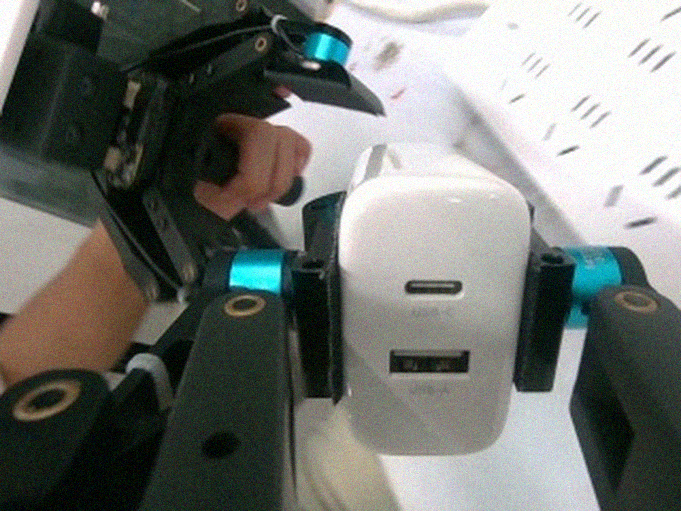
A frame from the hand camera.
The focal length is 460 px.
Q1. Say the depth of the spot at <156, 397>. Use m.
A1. From where the picture was taken, the spot at <156, 397> is about 0.073 m away.

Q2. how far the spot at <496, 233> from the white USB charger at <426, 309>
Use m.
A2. The estimated distance from the white USB charger at <426, 309> to the spot at <496, 233> is 0.019 m.

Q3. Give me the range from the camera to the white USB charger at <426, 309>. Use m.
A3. The camera sees the white USB charger at <426, 309> at a depth of 0.086 m.

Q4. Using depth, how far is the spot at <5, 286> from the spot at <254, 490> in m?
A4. The real-world distance between the spot at <5, 286> and the spot at <254, 490> is approximately 2.697 m.

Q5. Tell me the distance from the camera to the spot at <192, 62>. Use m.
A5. The camera sees the spot at <192, 62> at a depth of 0.196 m.

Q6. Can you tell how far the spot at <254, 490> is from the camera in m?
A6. The camera is separated from the spot at <254, 490> by 0.045 m.

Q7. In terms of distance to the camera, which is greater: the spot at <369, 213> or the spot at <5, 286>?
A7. Between the spot at <5, 286> and the spot at <369, 213>, the one that lies farther from the camera is the spot at <5, 286>.

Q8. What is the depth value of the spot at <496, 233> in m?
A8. The estimated depth of the spot at <496, 233> from the camera is 0.080 m.

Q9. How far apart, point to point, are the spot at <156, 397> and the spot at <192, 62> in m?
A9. The spot at <192, 62> lies at a distance from the spot at <156, 397> of about 0.162 m.

